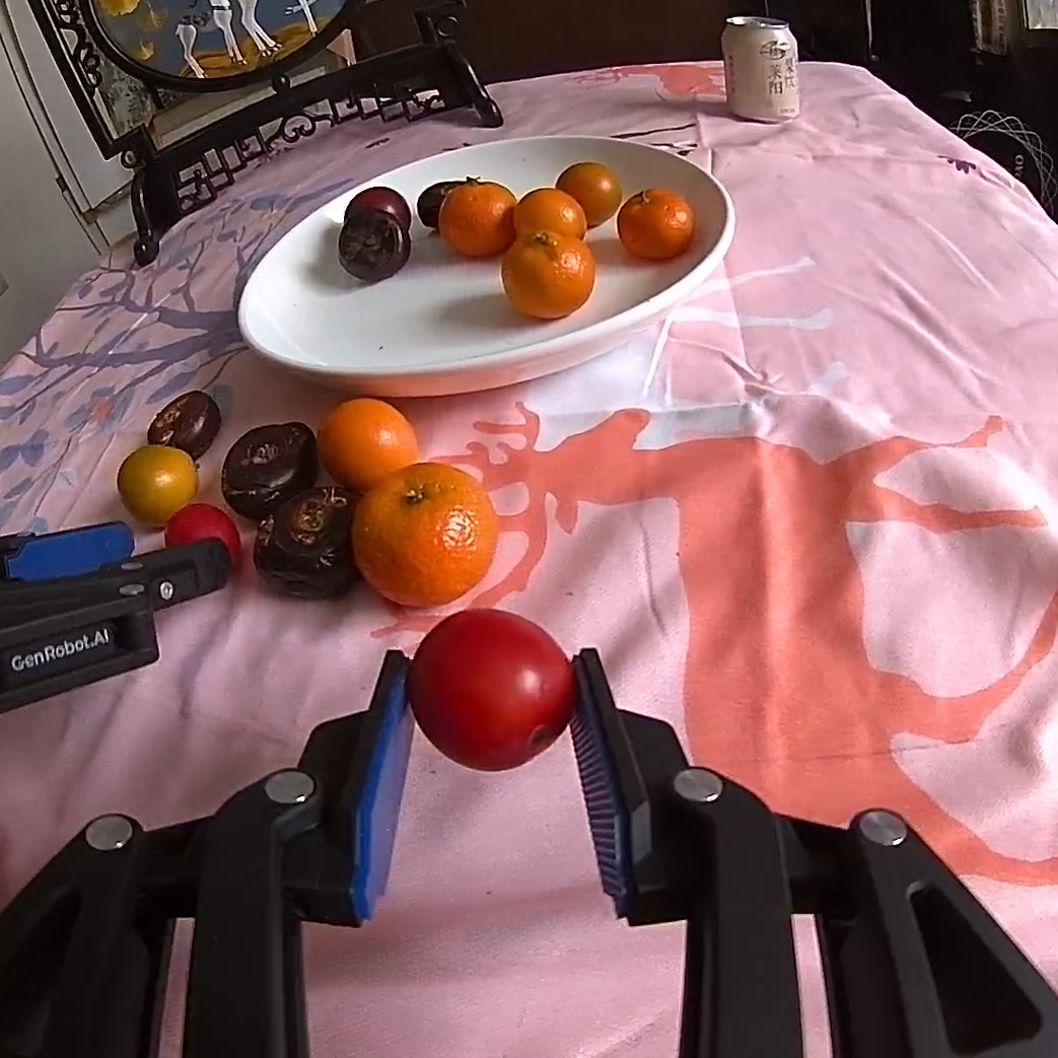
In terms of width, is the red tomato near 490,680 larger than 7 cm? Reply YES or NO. NO
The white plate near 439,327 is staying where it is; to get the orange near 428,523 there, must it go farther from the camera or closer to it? farther
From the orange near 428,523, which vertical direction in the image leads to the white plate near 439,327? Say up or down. up
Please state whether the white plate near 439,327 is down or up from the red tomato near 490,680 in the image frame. up
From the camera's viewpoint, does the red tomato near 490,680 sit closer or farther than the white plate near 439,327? closer
